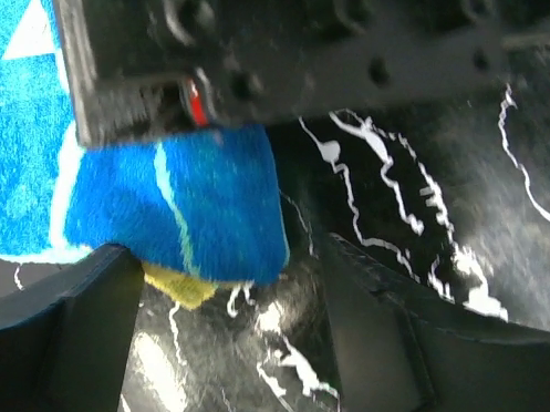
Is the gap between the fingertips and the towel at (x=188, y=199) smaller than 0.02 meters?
no
